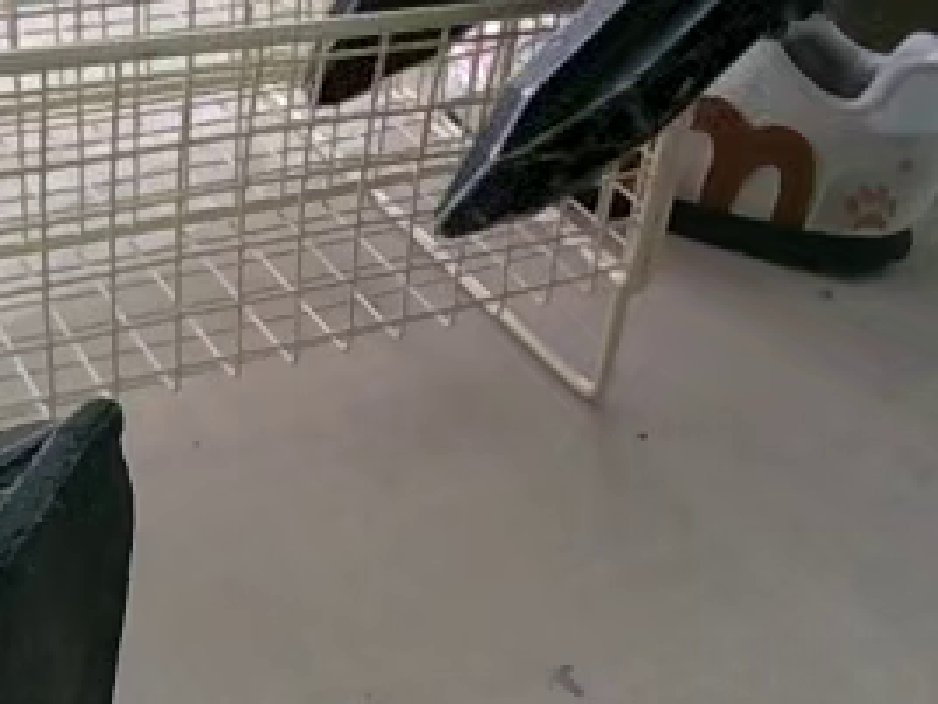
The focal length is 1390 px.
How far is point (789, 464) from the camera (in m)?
0.324
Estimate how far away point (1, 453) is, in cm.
8.6
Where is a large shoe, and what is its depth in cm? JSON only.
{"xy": [820, 148], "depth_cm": 39.5}
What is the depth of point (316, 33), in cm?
27.0
